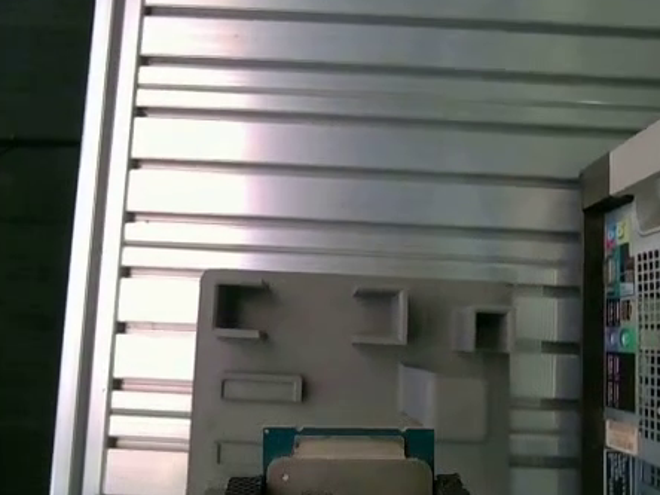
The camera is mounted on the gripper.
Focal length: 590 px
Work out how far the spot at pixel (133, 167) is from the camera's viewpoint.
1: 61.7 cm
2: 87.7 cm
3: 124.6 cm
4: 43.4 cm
4
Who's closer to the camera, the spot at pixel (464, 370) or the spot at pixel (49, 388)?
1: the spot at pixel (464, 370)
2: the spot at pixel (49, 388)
1
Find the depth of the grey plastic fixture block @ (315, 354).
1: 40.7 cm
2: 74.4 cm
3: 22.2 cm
1
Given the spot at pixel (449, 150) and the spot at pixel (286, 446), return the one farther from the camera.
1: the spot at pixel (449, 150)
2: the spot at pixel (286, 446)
1
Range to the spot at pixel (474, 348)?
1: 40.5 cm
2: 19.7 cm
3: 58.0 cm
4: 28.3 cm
1
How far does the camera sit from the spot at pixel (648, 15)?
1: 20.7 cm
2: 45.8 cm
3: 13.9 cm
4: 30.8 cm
2
